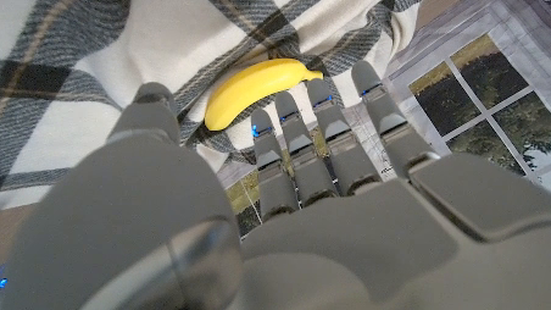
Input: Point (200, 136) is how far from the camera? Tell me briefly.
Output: Looks like 0.388 m.
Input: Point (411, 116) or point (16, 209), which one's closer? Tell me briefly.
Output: Closer: point (16, 209)
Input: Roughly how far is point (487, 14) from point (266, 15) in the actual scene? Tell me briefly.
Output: I'd say 0.498 m.
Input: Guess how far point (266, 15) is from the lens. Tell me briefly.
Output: 0.259 m or so.
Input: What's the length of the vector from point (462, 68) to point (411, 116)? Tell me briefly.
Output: 0.126 m or so.
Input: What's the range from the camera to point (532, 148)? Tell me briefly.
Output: The depth is 0.458 m.
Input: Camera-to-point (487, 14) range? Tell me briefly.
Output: 0.491 m.
